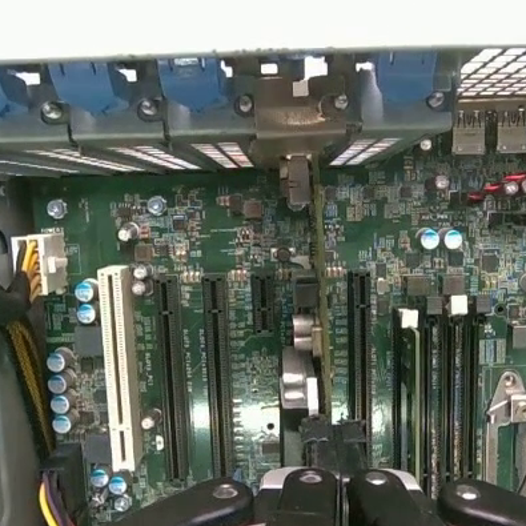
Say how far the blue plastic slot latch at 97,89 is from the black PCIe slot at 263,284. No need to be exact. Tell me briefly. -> Straight line: 133 millimeters.
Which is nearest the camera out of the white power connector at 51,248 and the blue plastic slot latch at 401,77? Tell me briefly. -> Closer: the blue plastic slot latch
